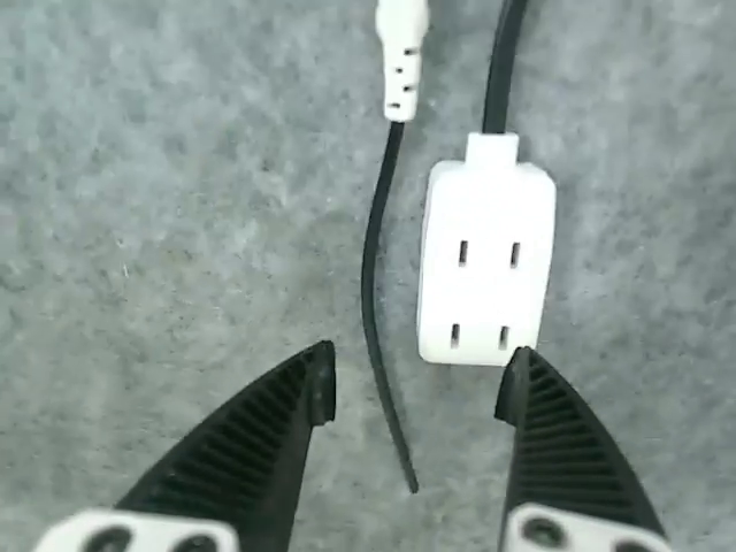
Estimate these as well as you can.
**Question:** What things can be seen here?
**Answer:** White outlet block, black cords, white cable fitting, gripper fingers, grey surface

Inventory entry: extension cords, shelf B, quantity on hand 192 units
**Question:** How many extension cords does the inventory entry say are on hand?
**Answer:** The entry lists 192 units on hand.

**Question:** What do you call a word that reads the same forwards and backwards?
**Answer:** A palindrome

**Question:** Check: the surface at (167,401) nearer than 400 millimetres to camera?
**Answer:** Yes

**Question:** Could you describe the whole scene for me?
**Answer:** A white block with two pairs of narrow slots, attached to a black cord, rests on a mottled grey surface. To its left is a thin black cable with a white fitting at the top. Two dark, ridged gripper fingers reach in from the bottom of the view.

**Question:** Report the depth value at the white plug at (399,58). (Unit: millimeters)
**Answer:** 122 millimetres

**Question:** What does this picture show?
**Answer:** It shows a robot gripper's two dark fingers near a white outlet block and a thin black cable on a grey surface.

